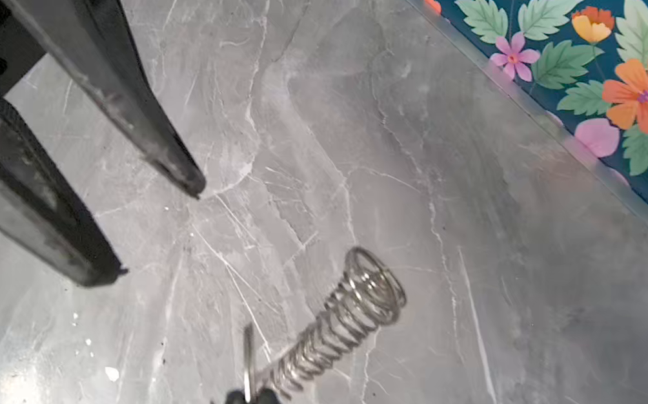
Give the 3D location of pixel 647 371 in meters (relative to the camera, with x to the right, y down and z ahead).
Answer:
(0.270, 0.134, 0.441)

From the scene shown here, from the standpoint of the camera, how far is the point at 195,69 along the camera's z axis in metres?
0.516

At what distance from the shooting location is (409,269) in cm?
44.8

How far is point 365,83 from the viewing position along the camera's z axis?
536 mm

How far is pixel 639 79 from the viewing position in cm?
47.5

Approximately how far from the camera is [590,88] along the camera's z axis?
0.519m

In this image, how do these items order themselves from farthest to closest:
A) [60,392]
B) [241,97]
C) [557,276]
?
[241,97] > [557,276] > [60,392]

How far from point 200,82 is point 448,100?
29.6cm

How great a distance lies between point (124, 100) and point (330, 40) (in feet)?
1.685

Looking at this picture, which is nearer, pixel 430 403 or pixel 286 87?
pixel 430 403

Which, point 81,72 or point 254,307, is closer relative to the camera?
point 81,72

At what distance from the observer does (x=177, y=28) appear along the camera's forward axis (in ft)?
1.770

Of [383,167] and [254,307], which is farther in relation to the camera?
[383,167]

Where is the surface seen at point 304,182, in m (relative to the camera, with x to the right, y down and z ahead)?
(-0.022, -0.022, 0.472)

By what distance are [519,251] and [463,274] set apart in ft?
0.204

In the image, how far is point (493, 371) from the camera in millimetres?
422

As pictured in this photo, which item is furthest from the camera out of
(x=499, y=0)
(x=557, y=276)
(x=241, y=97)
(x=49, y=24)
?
(x=499, y=0)

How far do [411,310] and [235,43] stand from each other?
1.180 feet

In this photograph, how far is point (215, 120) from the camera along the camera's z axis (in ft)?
1.605

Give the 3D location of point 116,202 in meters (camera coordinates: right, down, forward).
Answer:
(-0.220, 0.001, 0.433)

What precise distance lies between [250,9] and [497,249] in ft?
1.321

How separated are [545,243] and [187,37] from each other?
0.462 meters

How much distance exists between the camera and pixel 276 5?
0.574 metres
